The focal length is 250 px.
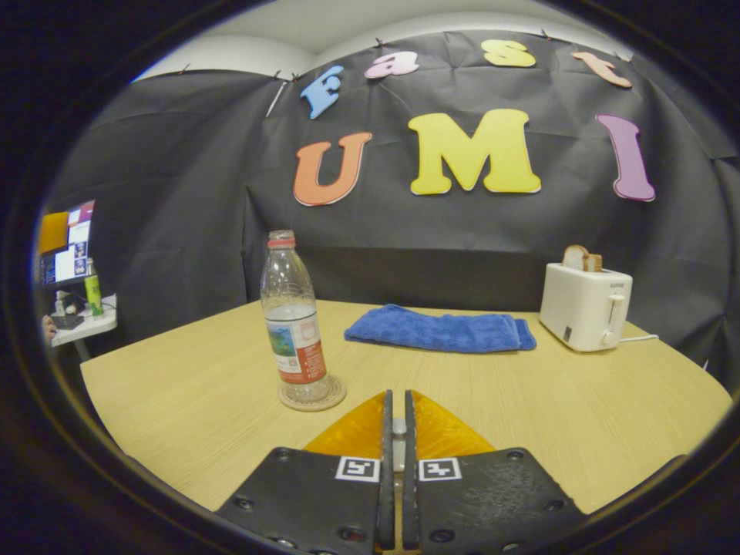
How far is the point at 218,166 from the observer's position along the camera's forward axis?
75.6 centimetres

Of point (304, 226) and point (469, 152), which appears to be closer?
point (469, 152)

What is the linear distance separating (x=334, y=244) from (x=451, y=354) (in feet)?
1.78

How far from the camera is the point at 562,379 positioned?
25.7 centimetres

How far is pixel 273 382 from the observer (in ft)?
1.04

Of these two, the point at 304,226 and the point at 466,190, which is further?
the point at 304,226

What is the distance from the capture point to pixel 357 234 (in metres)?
0.76

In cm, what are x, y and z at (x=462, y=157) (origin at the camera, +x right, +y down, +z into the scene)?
(25.1, -39.4, 59.8)

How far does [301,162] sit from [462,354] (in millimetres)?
959

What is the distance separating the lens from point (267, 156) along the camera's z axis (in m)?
0.93

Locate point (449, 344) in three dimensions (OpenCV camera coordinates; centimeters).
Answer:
(14.2, 14.0, 42.0)

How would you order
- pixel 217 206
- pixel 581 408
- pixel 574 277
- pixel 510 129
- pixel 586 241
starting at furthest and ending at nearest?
1. pixel 217 206
2. pixel 510 129
3. pixel 586 241
4. pixel 574 277
5. pixel 581 408

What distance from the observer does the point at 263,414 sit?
23.7 cm

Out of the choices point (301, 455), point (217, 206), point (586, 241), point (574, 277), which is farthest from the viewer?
point (217, 206)

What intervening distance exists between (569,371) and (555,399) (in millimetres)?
98

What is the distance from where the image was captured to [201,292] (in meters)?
0.76

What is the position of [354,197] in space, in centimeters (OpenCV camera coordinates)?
(-5.7, -29.3, 76.8)

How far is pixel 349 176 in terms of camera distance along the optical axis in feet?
2.55

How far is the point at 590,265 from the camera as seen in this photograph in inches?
14.13

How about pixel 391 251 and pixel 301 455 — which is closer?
pixel 301 455

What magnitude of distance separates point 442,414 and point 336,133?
1.03 meters

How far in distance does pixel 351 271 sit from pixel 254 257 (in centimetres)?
47.2

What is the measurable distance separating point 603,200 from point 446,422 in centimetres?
70.3
